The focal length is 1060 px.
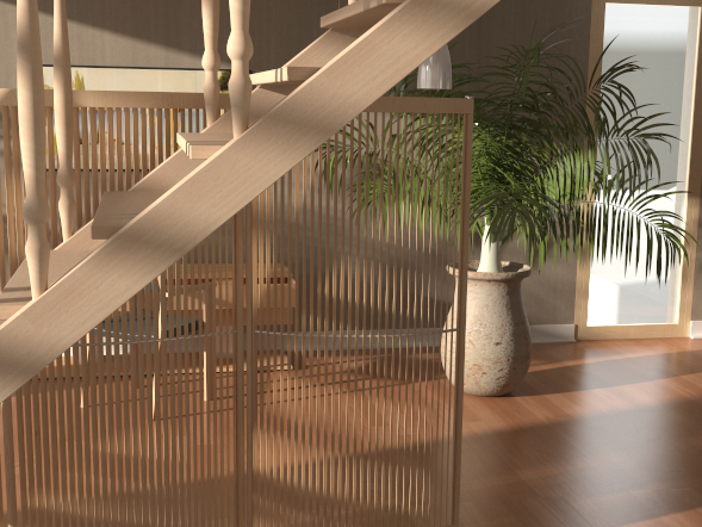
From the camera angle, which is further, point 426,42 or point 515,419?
point 515,419

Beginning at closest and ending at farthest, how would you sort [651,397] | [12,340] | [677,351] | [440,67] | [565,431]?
[12,340] < [440,67] < [565,431] < [651,397] < [677,351]

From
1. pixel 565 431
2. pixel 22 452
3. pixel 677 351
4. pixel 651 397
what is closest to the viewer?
pixel 22 452

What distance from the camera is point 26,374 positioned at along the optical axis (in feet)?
7.27

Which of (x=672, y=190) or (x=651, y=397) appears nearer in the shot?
(x=651, y=397)

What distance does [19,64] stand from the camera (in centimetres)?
214

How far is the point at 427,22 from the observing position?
89.1 inches

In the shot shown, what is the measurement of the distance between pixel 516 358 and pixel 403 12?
149 inches

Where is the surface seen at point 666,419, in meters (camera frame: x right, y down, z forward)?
(1.68, 0.83, 5.54)

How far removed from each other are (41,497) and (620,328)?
5.01 m

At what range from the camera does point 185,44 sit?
659 cm

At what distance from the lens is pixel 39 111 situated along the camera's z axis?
84.9 inches

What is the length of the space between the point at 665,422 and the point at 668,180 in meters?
2.42

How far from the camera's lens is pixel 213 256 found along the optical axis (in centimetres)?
345

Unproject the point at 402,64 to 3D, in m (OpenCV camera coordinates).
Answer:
(0.11, -0.42, 2.27)

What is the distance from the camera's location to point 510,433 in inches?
207

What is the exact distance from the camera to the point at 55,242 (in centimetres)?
326

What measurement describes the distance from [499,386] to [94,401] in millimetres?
2970

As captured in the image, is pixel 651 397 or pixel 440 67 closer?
pixel 440 67

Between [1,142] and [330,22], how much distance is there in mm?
4056

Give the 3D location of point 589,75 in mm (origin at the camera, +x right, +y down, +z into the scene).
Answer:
(1602, -1259, 7116)

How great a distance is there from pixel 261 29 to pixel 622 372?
3101 millimetres

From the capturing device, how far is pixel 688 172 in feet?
24.2
